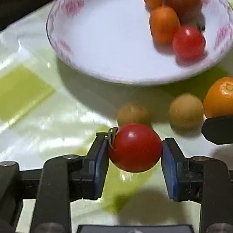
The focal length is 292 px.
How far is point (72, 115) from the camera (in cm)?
23.4
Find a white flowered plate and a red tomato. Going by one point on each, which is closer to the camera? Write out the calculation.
White flowered plate: at (101, 38), depth ≈ 28.9 cm
Red tomato: at (188, 43), depth ≈ 24.8 cm
Comparison: 24.8 < 28.9
Closer: red tomato
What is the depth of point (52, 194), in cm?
7.7
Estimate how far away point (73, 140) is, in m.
0.217
